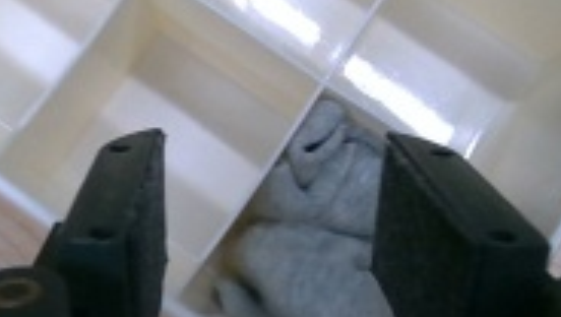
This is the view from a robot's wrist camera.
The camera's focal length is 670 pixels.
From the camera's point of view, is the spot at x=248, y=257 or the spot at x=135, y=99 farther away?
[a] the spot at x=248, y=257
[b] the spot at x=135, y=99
b
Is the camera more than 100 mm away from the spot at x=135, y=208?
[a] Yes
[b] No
b
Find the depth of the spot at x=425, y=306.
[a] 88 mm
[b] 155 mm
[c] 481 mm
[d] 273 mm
a
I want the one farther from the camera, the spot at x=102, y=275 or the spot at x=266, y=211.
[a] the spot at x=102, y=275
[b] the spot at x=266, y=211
b
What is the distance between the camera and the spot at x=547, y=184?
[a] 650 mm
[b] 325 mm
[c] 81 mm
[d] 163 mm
d
